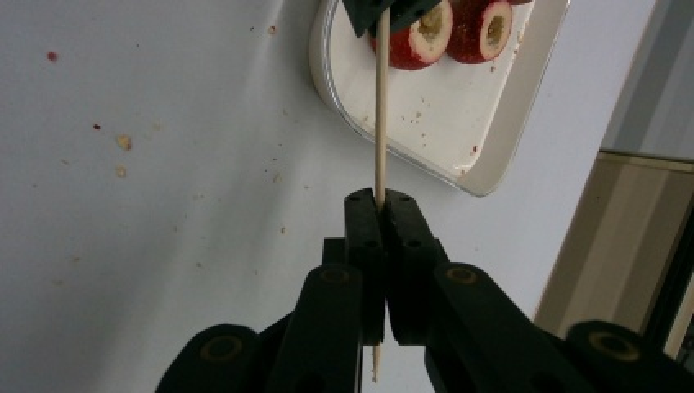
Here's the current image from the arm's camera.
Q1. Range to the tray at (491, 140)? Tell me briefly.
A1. Estimated at 21.1 centimeters.

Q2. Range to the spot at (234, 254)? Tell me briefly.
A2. Estimated at 12.4 centimeters.

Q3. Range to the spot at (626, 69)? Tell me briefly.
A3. Estimated at 38.6 centimeters.

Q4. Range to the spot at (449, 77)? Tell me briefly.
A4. Estimated at 17.3 centimeters.

